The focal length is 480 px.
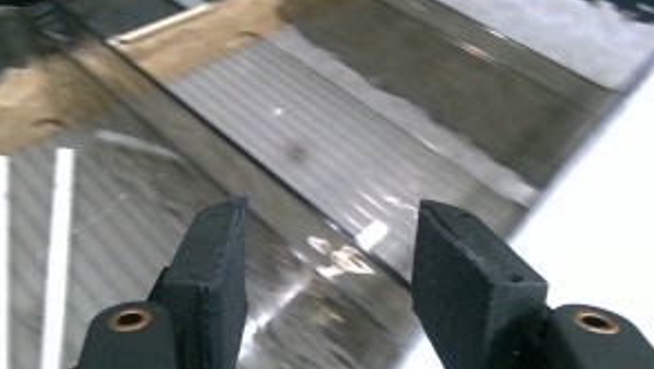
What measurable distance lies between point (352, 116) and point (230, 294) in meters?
0.27

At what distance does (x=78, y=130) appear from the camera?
0.28 m

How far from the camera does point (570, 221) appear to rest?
305mm

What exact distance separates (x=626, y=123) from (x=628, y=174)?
5.8 cm

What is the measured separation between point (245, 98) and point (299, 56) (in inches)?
2.61

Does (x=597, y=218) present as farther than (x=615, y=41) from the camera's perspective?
No

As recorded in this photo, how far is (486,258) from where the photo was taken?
0.08m

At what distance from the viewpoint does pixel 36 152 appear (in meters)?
0.27

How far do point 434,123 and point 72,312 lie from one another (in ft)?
0.82

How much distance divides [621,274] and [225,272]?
11.01 inches

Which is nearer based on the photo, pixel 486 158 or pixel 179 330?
pixel 179 330

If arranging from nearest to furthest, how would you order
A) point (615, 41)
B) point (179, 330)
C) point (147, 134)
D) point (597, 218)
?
point (179, 330)
point (147, 134)
point (597, 218)
point (615, 41)

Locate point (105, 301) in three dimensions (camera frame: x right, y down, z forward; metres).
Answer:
(-0.106, 0.056, 0.220)

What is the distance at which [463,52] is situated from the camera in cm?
29.9

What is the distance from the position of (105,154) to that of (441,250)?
0.774 feet

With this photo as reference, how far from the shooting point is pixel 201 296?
0.07 meters

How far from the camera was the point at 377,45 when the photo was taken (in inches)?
13.44

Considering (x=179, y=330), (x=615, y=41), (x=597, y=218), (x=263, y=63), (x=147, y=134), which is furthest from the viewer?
(x=615, y=41)

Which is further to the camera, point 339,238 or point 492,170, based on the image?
point 492,170

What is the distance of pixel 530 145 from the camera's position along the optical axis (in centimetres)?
30.5

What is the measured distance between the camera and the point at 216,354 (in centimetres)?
7.2

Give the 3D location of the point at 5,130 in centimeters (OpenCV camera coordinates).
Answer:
(-18.9, -3.2, 27.0)

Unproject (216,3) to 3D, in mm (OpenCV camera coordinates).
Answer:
(-81, -131, 351)
